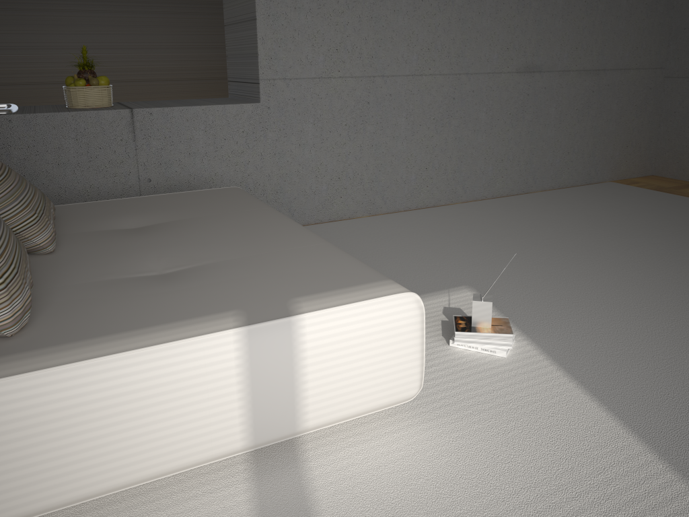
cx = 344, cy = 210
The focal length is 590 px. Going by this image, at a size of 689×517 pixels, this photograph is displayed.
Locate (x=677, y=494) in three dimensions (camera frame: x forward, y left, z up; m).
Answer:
(1.84, -1.03, -0.88)

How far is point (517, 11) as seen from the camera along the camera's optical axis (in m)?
5.44

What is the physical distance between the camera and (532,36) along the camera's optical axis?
220 inches

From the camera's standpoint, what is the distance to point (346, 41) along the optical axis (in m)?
4.75

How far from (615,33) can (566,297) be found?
3847 millimetres

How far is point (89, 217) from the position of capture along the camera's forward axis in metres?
3.20

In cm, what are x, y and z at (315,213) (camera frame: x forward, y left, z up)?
(495, 24, -2)

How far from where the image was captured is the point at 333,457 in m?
2.03

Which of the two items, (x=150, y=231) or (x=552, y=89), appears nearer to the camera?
(x=150, y=231)

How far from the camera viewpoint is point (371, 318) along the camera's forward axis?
203 cm

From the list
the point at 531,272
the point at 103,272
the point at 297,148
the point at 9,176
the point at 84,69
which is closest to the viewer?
the point at 103,272

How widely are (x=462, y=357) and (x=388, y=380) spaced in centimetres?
71

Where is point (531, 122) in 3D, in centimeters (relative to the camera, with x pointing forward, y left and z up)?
(580, -182, 86)

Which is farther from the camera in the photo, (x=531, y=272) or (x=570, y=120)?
(x=570, y=120)

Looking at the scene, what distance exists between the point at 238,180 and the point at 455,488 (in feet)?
10.3

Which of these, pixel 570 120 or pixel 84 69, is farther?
pixel 570 120

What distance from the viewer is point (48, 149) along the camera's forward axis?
3.95 meters

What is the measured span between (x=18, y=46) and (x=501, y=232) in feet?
20.4

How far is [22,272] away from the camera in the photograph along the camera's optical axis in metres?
1.95

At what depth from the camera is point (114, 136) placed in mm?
4118

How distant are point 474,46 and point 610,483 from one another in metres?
4.15

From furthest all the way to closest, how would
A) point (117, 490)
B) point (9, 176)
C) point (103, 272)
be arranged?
point (9, 176) → point (103, 272) → point (117, 490)

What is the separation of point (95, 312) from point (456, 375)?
58.1 inches
